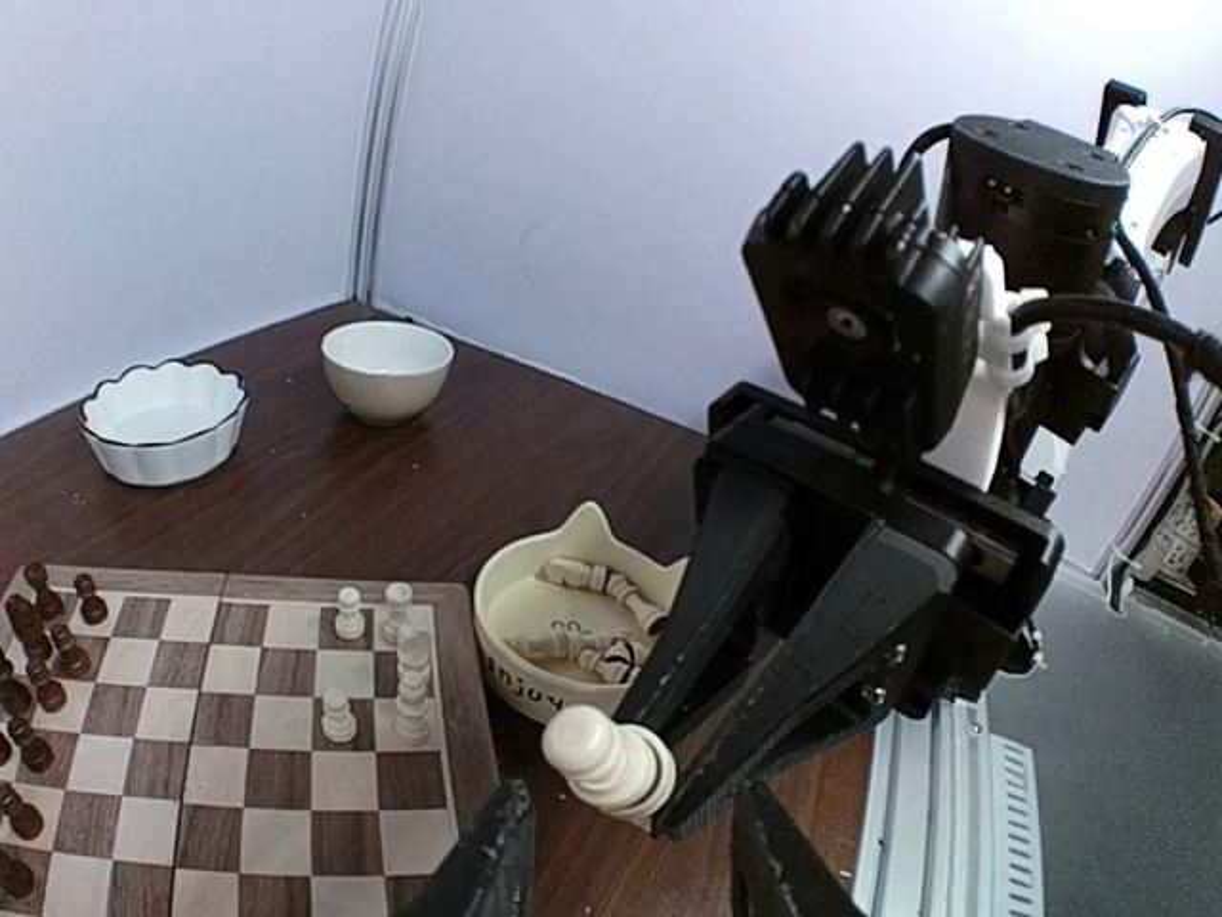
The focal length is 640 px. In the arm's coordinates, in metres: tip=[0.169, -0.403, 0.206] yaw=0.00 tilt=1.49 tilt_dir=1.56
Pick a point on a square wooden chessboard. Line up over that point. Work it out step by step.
Square wooden chessboard: at (197, 793)
Where the gripper would land: below the picture
Offset right in the picture ~ -0.152 m
Offset up in the picture ~ 0.058 m
Picture right, in the arm's axes = (cos(yaw), sin(yaw)) = (cos(0.00), sin(0.00)) = (1.000, 0.000)
Picture up, in the arm's axes = (-sin(yaw), cos(yaw)) = (0.000, 1.000)
Move = offset right * picture right + offset up * picture up = -0.152 * (1.000, 0.000) + 0.058 * (0.000, 1.000) = (-0.152, 0.058) m
Goal = tip + move = (0.169, -0.403) + (-0.152, 0.058) = (0.017, -0.345) m
Length of the move = sqrt((-0.152)**2 + 0.058**2) = 0.163 m
Lined up before the move (within 0.02 m)? 0.163 >= 0.02, so no
